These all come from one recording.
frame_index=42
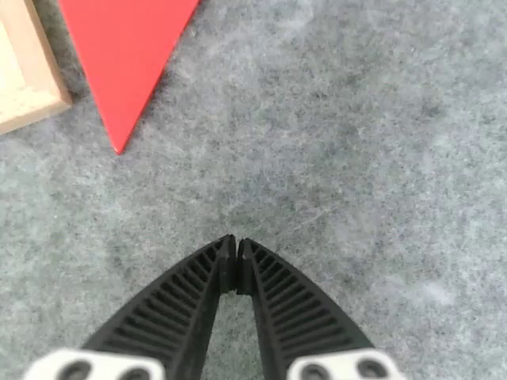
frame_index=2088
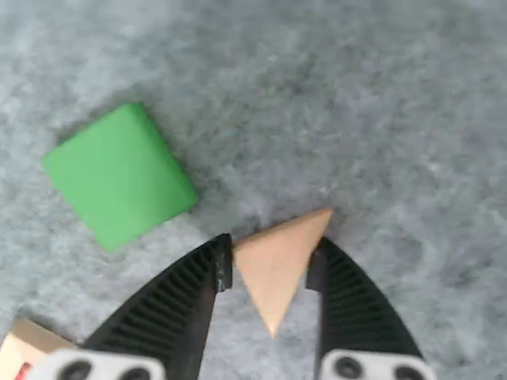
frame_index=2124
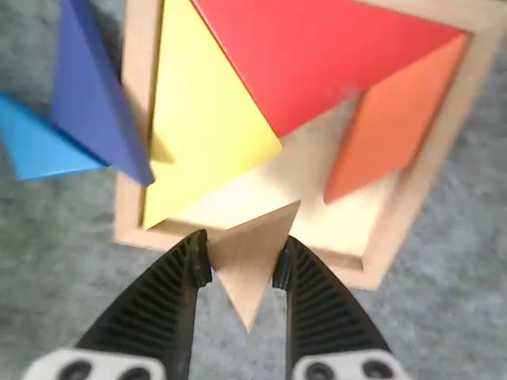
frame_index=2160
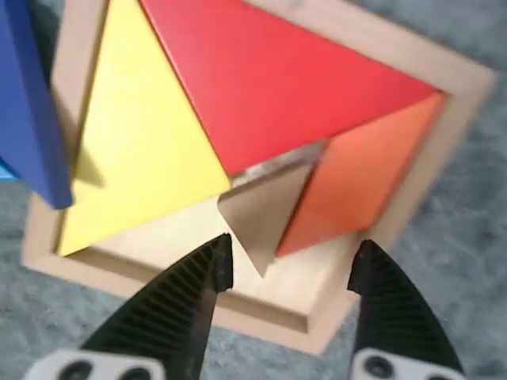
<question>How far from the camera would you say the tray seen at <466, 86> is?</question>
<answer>The depth is 10.5 centimeters.</answer>
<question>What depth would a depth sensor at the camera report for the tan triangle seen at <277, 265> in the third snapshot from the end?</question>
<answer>It's about 11.1 centimeters away.</answer>
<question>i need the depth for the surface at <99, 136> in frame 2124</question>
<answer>Close to 13.2 centimeters.</answer>
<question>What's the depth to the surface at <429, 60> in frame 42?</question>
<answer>Depth: 14.9 centimeters.</answer>
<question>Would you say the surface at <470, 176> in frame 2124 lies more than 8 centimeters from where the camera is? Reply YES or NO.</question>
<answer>YES</answer>
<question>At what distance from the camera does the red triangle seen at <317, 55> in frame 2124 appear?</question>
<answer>Somewhere near 12.3 centimeters.</answer>
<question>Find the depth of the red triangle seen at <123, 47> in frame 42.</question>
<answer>It's about 13.4 centimeters away.</answer>
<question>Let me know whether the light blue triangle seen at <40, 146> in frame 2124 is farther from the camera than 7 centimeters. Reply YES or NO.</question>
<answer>YES</answer>
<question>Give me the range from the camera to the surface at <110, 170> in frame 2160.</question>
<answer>I'd say 12.2 centimeters.</answer>
